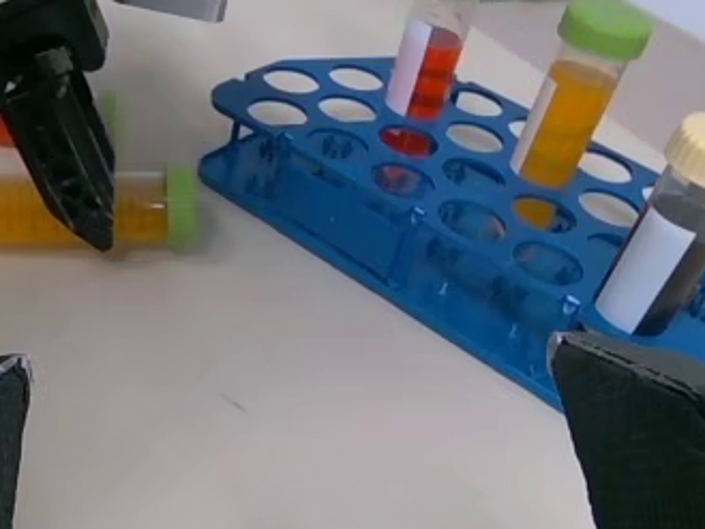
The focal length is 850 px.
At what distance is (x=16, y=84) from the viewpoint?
28.2cm

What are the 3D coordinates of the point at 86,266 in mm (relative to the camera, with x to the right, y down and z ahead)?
(-109, 1, 338)

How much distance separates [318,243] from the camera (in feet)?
1.243

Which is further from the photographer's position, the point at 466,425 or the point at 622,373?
the point at 466,425

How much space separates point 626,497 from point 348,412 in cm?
23.1

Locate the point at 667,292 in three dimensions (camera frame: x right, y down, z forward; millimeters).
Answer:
(105, 10, 309)

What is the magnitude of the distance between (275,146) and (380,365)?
105 mm

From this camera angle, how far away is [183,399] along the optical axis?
297mm

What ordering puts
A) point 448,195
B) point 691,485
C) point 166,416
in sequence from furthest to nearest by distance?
point 448,195 → point 166,416 → point 691,485

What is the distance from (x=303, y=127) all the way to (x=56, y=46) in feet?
0.403

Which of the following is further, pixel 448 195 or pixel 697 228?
pixel 448 195

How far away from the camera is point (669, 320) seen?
32.1 centimetres

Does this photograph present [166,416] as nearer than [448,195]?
Yes

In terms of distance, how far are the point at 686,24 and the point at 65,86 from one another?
23.00 inches

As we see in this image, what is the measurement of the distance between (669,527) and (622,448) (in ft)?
0.034

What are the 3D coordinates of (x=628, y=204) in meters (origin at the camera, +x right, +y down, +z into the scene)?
(0.119, -0.025, 0.400)

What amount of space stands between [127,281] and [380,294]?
0.108 metres

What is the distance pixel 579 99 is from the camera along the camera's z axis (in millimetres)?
366

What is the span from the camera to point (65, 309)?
0.316 meters

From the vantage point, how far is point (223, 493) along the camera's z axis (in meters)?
0.271

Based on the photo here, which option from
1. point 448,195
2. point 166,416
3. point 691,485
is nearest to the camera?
point 691,485

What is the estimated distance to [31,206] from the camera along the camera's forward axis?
0.323m

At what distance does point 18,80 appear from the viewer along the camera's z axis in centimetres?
28.1
